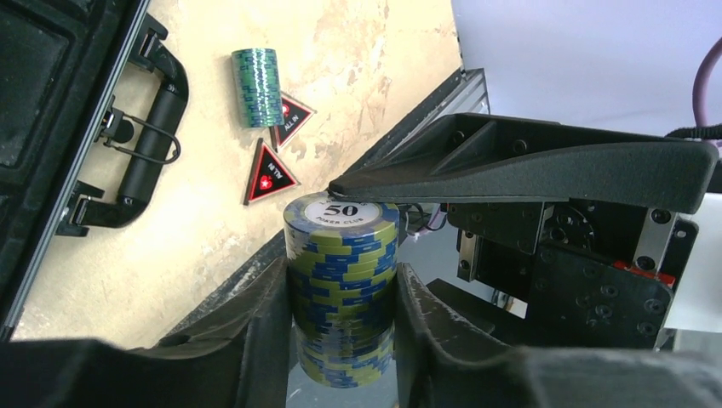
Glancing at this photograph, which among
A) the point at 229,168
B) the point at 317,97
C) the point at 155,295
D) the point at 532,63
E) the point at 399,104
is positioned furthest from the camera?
the point at 532,63

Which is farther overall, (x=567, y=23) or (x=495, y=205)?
(x=567, y=23)

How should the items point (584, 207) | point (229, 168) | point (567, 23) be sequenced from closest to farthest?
point (584, 207)
point (229, 168)
point (567, 23)

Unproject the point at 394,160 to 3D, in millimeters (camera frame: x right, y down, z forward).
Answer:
(12, -19, 152)

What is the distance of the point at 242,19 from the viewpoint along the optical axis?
1.112ft

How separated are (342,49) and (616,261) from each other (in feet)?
1.242

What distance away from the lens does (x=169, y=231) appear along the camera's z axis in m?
0.317

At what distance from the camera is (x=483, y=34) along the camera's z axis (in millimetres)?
659

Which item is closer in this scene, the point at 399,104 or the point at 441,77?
the point at 399,104

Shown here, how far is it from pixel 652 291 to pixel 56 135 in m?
0.319

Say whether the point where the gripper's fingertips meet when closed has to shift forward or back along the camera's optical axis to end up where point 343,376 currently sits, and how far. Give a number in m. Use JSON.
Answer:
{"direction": "back", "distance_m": 0.022}

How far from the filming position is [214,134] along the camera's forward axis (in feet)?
1.099

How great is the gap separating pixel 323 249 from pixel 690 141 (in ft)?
0.390

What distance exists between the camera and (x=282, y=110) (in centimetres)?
34.5

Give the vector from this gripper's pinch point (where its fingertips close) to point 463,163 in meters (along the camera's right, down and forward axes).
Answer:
(0.047, -0.042, 0.002)

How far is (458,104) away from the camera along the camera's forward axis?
0.650 m

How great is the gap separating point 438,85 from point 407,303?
570mm

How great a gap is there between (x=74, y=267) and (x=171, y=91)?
150 mm

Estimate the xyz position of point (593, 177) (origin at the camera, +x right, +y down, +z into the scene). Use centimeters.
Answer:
(7.7, -1.0, 12.3)

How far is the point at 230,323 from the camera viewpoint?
0.272 ft

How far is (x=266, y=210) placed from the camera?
389 millimetres

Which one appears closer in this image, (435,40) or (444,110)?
(435,40)

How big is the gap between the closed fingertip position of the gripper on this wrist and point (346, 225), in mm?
37

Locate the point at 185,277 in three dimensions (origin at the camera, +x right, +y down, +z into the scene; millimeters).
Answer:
(-165, 65, 333)

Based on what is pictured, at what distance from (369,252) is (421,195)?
0.031m

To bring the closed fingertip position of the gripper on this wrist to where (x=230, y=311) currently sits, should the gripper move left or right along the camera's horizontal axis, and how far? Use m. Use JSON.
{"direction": "left", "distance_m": 0.026}

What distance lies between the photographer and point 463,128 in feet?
0.557
